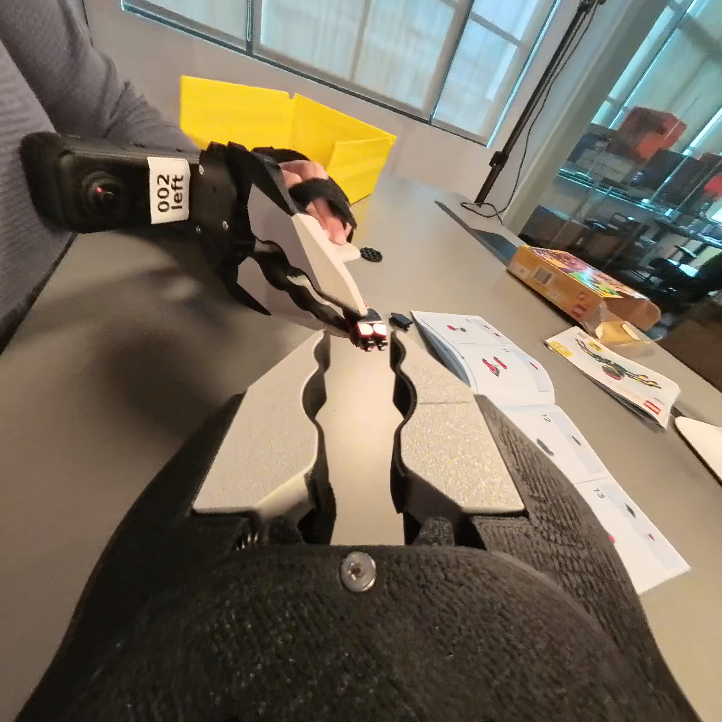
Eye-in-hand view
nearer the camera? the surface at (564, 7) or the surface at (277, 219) surface at (277, 219)
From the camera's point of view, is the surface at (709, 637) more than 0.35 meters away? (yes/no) no
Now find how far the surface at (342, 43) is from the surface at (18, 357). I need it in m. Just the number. 3.107
